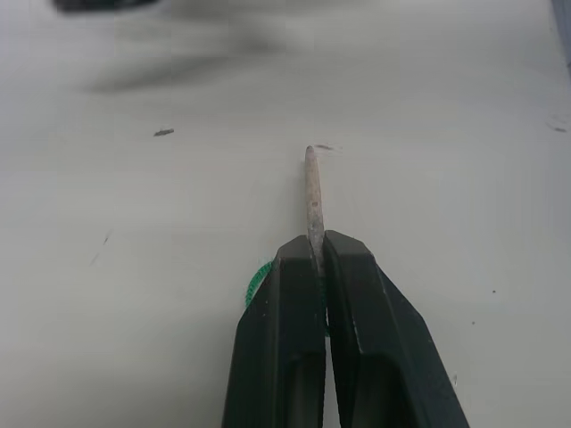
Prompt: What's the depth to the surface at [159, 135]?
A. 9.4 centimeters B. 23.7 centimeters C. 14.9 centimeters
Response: C

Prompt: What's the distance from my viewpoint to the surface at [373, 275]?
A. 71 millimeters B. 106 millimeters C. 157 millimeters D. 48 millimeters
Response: A

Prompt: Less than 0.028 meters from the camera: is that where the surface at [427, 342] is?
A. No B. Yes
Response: A

